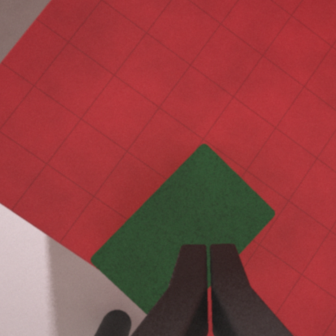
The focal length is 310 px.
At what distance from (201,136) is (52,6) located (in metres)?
0.141

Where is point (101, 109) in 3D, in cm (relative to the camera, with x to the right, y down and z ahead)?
(-4.6, -4.2, 23.0)

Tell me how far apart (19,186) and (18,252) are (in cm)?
85.5

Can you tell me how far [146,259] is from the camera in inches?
7.34

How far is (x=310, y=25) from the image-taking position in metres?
0.232

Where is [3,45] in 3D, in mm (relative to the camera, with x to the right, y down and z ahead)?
(-302, -228, 621)

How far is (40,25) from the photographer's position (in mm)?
234

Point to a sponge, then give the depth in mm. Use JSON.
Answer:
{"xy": [180, 219], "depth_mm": 188}

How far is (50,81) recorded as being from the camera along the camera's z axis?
231mm

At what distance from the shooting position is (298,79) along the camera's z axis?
0.754ft

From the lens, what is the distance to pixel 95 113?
229mm

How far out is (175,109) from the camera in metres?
0.229

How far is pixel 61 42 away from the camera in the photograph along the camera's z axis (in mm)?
233
